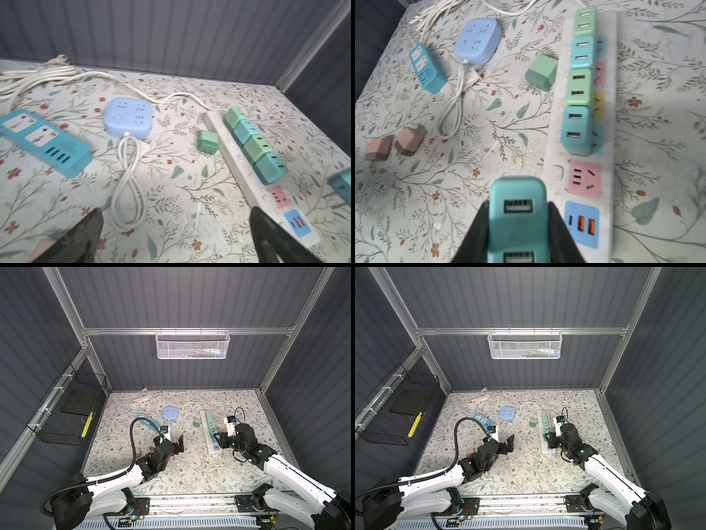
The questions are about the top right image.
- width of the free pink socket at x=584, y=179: 3.3 centimetres
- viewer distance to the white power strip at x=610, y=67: 22.7 centimetres
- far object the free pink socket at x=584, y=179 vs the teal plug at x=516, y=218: the free pink socket
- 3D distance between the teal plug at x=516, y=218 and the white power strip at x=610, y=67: 21.6 centimetres
